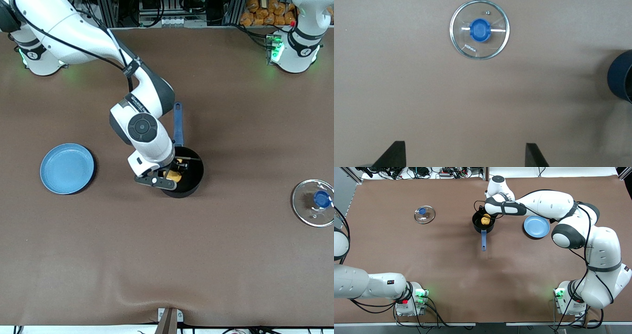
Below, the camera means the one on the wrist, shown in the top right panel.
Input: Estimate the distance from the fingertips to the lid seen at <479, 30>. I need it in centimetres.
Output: 43
